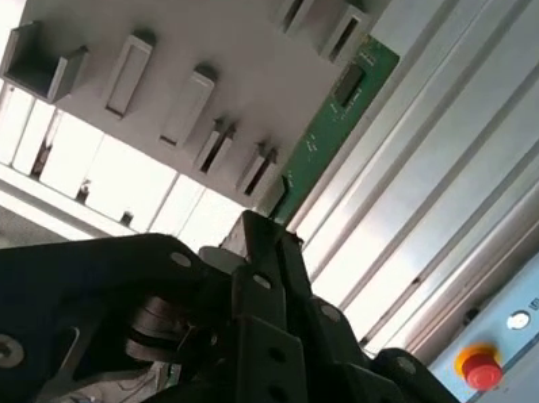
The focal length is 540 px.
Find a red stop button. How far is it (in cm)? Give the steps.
Location: (482, 371)
Edge pixels: (473, 354), (490, 388)
Span in the image = √((490 − 473)² + (388 − 354)²) = 38 px
Real span ≈ 3.0 cm
Distance = focal length × real span ÷ span in the image = 540 × 3.0 ÷ 38 = 42.6 cm
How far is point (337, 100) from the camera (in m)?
0.164
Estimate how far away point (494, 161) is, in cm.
39.7
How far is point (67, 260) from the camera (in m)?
0.098
